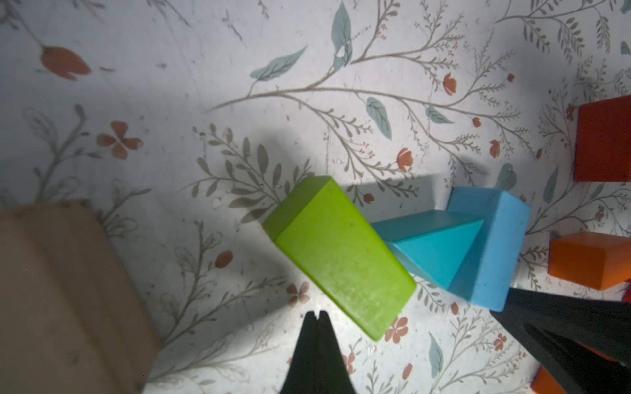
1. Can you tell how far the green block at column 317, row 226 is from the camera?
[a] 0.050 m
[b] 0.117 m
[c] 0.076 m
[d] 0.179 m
[c]
